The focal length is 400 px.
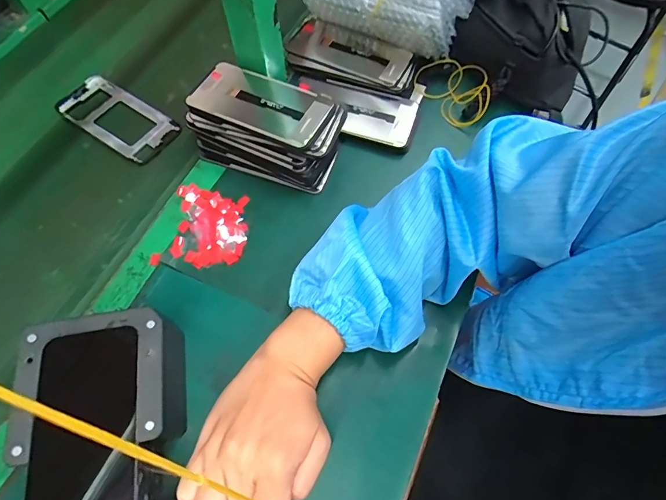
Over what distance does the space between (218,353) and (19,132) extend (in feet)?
1.303

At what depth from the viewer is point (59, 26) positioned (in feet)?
1.928

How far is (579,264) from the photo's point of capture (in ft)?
0.877

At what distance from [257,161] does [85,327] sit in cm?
23.4

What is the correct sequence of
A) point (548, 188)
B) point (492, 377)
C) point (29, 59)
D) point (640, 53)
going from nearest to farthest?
point (548, 188)
point (492, 377)
point (29, 59)
point (640, 53)

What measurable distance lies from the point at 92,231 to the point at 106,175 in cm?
7.3

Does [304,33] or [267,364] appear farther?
[304,33]

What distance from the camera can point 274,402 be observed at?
29.1cm

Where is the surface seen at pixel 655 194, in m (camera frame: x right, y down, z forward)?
(0.191, -0.033, 0.233)

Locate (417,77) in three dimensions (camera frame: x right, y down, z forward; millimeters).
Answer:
(108, -222, 510)

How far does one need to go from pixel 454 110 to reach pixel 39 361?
50.9cm

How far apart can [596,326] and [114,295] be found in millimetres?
423

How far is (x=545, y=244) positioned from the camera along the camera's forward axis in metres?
0.293

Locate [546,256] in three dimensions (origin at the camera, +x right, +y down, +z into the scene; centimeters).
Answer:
(15.8, 0.5, 29.4)

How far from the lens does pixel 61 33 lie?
1.913 ft

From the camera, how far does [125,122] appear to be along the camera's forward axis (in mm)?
507

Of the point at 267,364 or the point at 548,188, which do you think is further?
the point at 267,364

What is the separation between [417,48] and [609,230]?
0.341 meters

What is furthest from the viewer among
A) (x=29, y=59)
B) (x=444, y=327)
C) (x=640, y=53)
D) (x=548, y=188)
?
(x=640, y=53)

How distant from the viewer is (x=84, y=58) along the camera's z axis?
559 millimetres

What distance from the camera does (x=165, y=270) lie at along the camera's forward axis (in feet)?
1.359

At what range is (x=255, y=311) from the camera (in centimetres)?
40.0

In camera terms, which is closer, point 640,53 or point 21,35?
point 21,35
